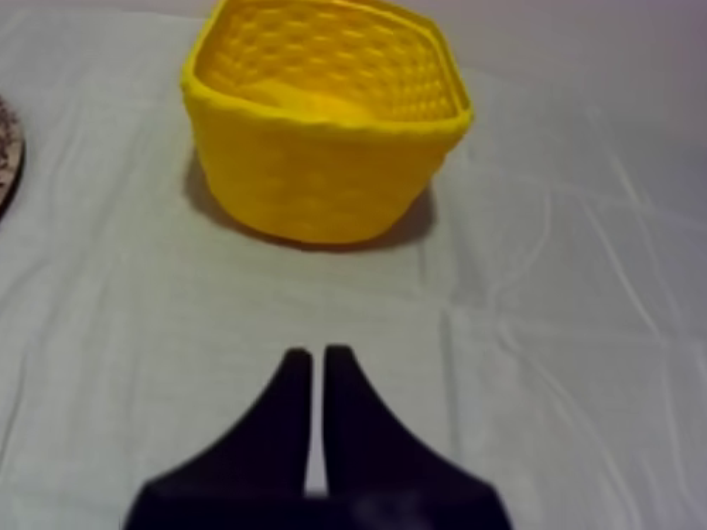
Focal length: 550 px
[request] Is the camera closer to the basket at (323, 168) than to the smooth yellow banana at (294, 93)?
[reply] Yes
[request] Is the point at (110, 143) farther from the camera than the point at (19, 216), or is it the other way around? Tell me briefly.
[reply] the point at (110, 143)
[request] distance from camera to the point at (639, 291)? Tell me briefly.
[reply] The camera is 42 cm from the point at (639, 291).
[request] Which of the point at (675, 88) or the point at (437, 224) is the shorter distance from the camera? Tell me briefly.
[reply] It looks like the point at (437, 224) is nearer.
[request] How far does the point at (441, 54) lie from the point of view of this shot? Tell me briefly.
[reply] 40 cm or so.
